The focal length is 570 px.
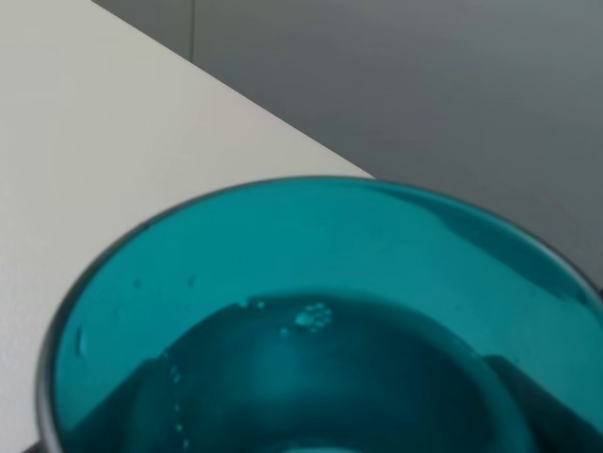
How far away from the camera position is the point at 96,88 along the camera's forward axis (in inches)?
9.91

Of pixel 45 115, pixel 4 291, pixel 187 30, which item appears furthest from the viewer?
pixel 187 30

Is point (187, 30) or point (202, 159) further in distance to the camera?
point (187, 30)

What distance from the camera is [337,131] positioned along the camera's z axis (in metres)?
0.405

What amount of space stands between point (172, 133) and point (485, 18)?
0.179 m

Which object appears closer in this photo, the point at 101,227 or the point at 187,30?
the point at 101,227

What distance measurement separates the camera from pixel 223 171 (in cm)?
22.3

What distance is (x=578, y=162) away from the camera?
318 millimetres

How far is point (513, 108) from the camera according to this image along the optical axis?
0.321 meters

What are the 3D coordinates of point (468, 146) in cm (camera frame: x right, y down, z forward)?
(10.0, -4.9, 35.1)

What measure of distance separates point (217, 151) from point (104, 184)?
0.152 ft

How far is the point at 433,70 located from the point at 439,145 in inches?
1.88

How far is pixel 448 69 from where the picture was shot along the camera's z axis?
1.091 feet

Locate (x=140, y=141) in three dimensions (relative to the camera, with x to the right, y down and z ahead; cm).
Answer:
(-6.5, -3.4, 23.0)

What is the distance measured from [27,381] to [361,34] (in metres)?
0.280

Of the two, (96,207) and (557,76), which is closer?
(96,207)

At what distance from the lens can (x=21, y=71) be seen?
0.829ft

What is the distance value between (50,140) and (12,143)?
1.3 centimetres

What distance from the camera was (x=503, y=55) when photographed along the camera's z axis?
1.015 feet

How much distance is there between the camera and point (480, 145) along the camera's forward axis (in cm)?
34.6

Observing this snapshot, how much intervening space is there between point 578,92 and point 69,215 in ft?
0.820

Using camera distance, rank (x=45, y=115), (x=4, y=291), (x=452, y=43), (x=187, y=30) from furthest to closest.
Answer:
(x=187, y=30), (x=452, y=43), (x=45, y=115), (x=4, y=291)

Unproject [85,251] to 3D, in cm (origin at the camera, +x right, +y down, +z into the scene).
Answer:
(-7.0, 0.8, 18.4)
